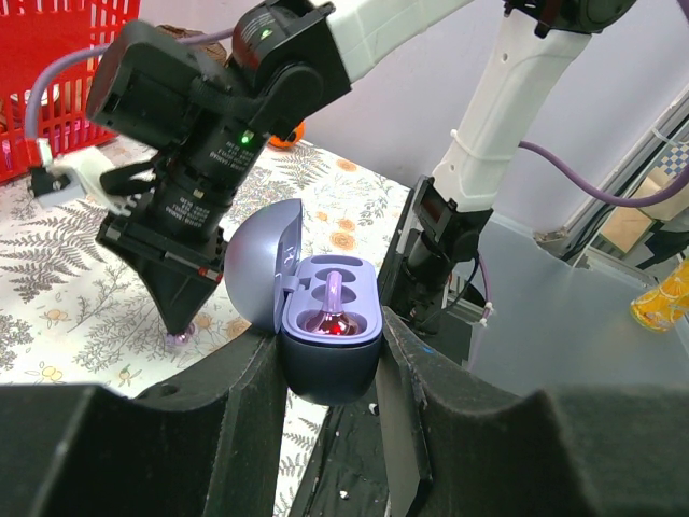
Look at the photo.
The spot at pixel <289, 382> nearer to the lens than the spot at pixel <385, 250>? Answer yes or no.

Yes.

What's the spatial distance between the spot at pixel <289, 382> and the lavender charging case at <328, 355>? (Unit: cm)

1.8 cm

how far away is the lavender charging case at <328, 355> from the camera in this shot
(Unit: cm)

10.2 cm.

the depth at the spot at pixel <549, 86>? (Unit: cm)

About 38.0 cm.

depth of the spot at pixel <613, 220>
(Unit: cm)

Approximately 85.9 cm.

How far away from the viewer does the spot at pixel <343, 227> sit? (Unit: cm)

I'd say 62.7 cm.

whats closer to the camera the spot at pixel <588, 343> or the spot at pixel <516, 112>

Looks like the spot at pixel <516, 112>.

